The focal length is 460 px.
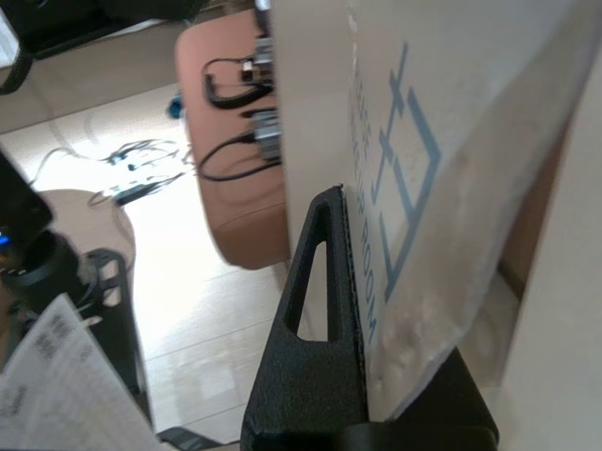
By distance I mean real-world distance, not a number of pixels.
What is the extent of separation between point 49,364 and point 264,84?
0.886 meters

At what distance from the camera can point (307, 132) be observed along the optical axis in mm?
698

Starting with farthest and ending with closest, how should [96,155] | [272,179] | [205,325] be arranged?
1. [96,155]
2. [205,325]
3. [272,179]

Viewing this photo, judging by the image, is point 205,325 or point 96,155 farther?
point 96,155

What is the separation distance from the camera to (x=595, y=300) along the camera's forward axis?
0.414m

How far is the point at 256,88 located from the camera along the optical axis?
1.059 meters

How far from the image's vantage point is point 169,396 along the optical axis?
1076mm

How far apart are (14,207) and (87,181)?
145.3 centimetres

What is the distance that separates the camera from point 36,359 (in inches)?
11.06

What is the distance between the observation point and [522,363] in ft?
1.939

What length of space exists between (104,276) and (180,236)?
0.853m

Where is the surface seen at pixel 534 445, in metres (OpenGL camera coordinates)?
(0.354, -0.334, -0.692)

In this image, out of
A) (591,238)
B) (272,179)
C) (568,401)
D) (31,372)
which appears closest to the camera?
(31,372)

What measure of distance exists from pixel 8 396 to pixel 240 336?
0.886 meters

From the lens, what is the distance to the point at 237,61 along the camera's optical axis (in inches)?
45.79

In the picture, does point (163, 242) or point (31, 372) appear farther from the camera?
point (163, 242)

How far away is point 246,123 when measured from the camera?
0.978 m

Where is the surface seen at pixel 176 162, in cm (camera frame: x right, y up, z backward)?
(-45.9, 23.3, -169.5)

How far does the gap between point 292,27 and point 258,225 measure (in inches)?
13.93

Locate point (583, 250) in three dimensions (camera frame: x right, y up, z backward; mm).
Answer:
(243, -22, -397)

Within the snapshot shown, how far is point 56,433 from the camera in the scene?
28.9 centimetres

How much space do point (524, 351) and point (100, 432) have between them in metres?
0.485

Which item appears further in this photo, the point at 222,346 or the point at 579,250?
the point at 222,346
